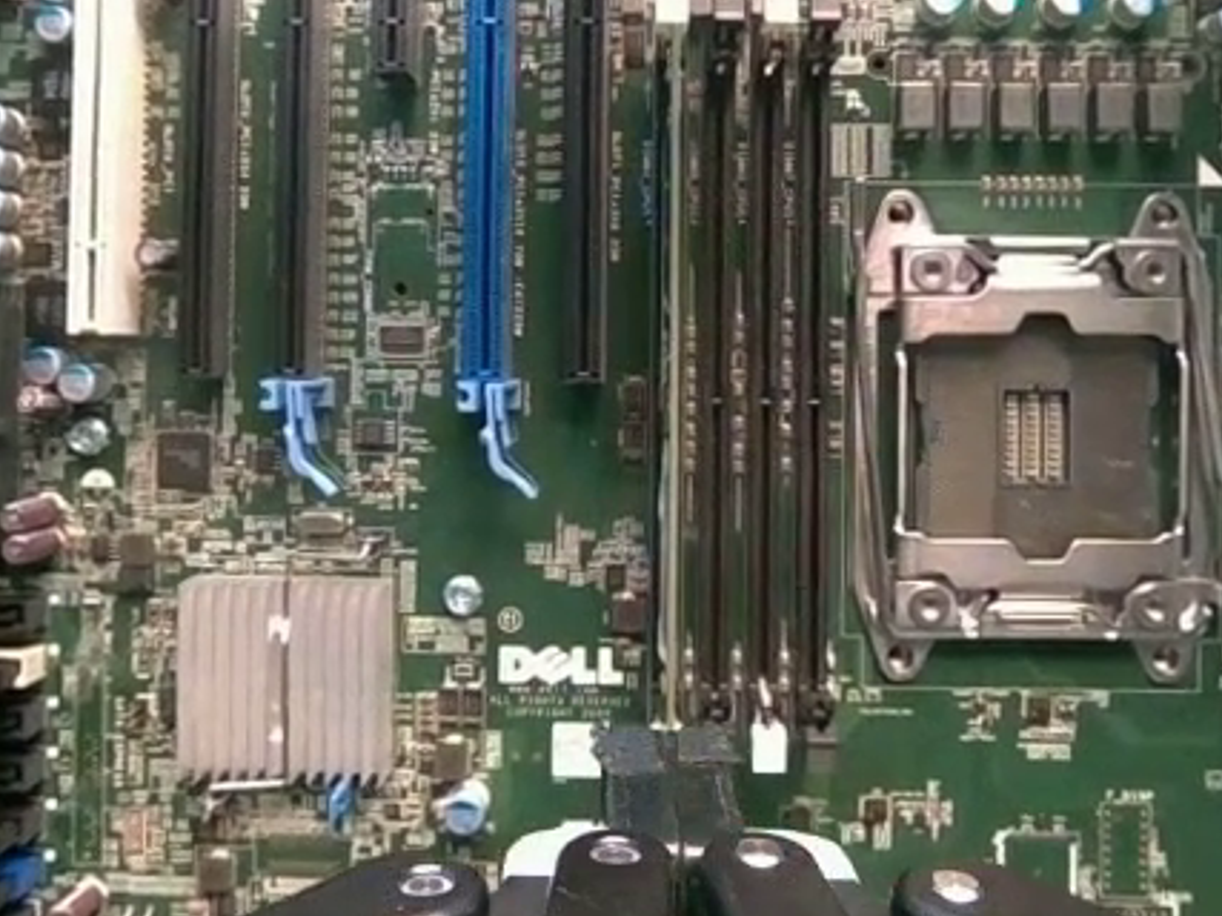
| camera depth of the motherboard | 24.1 cm |
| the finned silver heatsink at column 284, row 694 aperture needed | 4.4 cm |
